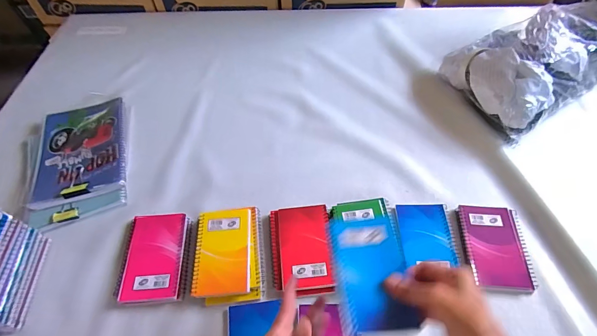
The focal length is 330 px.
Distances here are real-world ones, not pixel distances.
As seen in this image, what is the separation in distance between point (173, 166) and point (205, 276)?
231 mm

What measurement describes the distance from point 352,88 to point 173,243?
1.556ft

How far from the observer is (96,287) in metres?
0.493

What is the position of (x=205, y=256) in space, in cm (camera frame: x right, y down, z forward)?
(-14.1, 13.4, 49.2)

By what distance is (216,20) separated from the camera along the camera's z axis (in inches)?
36.13

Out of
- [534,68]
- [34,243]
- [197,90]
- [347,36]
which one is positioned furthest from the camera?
[347,36]

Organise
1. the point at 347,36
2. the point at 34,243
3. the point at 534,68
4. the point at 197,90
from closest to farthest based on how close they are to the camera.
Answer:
the point at 34,243, the point at 534,68, the point at 197,90, the point at 347,36

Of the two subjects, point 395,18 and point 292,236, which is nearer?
point 292,236

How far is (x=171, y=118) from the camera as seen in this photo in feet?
2.213

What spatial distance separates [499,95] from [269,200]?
1.538 ft

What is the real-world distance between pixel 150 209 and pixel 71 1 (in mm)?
728

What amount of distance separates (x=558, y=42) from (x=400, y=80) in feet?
0.930

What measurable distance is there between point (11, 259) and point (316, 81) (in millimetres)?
609

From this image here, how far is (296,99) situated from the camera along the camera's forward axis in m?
0.698

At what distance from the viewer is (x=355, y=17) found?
884mm

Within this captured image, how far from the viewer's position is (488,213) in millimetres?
542

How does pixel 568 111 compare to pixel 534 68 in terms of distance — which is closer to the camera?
pixel 534 68

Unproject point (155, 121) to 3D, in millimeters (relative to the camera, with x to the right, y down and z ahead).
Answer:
(-293, -96, 664)

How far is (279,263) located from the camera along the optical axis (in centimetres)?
49.7

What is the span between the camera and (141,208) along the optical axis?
569 millimetres

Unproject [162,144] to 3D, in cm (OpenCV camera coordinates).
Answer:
(-26.3, -4.6, 62.9)

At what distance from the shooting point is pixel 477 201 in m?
0.562

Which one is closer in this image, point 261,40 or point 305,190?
point 305,190
